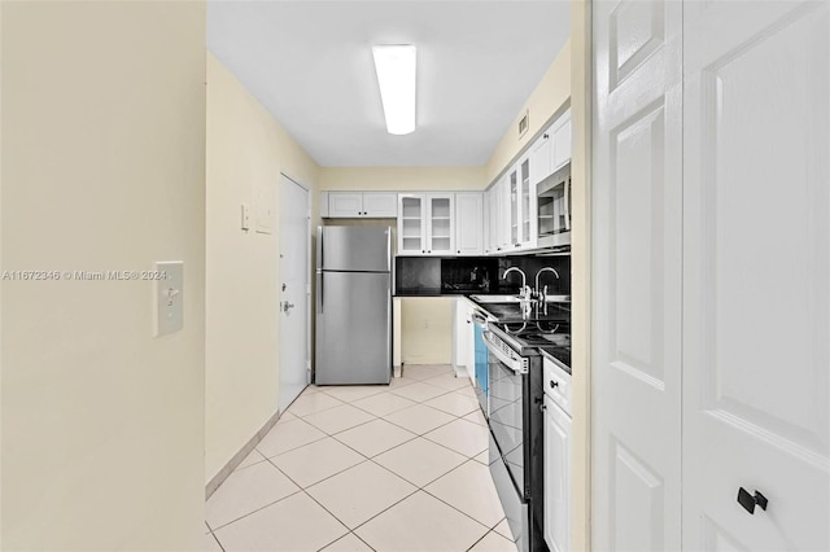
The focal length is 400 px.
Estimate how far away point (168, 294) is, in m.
0.719
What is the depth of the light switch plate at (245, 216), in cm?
268.4
